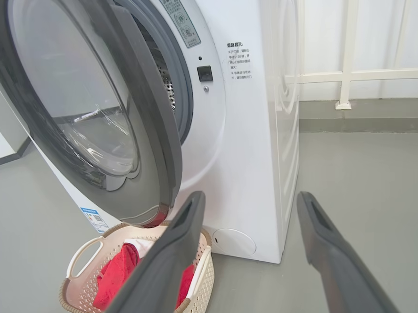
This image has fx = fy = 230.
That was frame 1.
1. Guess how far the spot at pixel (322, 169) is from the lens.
Approximately 74.7 centimetres.
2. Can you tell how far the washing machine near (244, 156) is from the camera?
Approximately 36.3 centimetres.
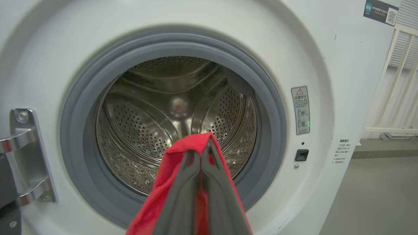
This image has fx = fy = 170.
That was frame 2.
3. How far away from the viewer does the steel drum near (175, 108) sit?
Approximately 51.3 centimetres.
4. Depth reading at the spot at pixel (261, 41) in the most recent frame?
Approximately 20.7 centimetres.
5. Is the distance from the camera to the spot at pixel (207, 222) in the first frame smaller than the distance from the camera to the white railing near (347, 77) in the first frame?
Yep.
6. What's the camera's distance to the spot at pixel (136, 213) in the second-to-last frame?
Approximately 36.9 centimetres.
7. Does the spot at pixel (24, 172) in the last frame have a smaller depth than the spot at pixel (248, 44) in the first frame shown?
Yep.
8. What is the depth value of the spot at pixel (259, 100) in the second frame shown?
Approximately 24.6 centimetres.
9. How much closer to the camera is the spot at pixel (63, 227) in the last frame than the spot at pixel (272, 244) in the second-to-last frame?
21.9 centimetres.
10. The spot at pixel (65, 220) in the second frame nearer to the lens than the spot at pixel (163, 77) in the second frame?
Yep.
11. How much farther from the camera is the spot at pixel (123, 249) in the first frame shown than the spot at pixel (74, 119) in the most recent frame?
26.4 centimetres.
